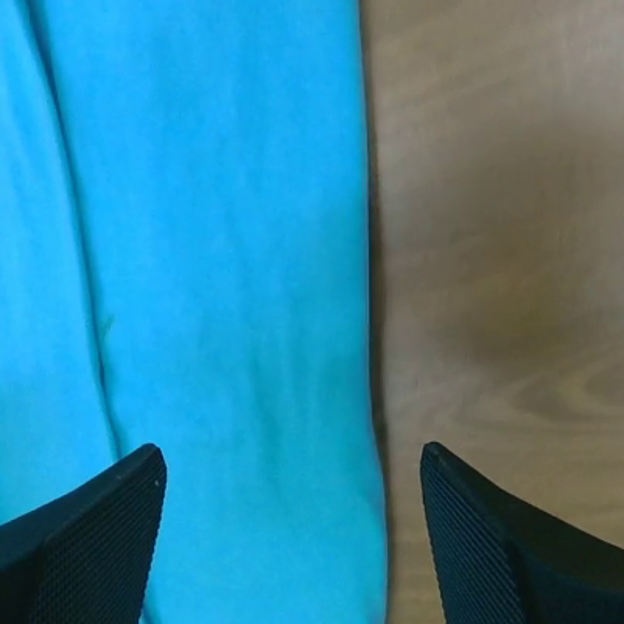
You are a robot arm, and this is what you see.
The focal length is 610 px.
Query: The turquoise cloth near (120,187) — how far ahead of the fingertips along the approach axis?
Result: 10.1 cm.
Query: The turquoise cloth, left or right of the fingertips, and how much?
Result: Left by 5.9 cm.
